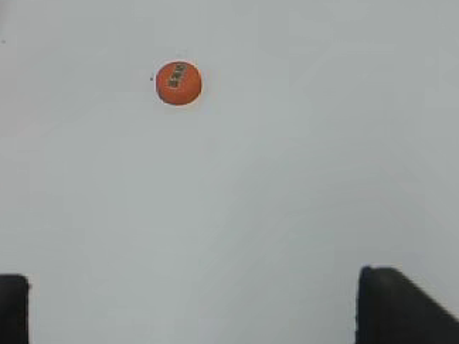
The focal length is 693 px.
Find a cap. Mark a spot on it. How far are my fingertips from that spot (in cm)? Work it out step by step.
Where the fingertips would meet: at (194, 324), depth ≈ 12.1 cm
Cap: at (180, 81), depth ≈ 44.5 cm
Forward = object depth - fingertip depth = 44.5 - 12.1 = 32.4 cm
Right of the fingertips ≈ -1.2 cm
Down from the fingertips ≈ -8.8 cm
Total distance = √(forward² + right² + down²) = √(32.4² + (-1.2)² + (-8.8)²) = 33.6 cm
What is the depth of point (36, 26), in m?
0.503
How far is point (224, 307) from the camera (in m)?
0.371
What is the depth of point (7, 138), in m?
0.447
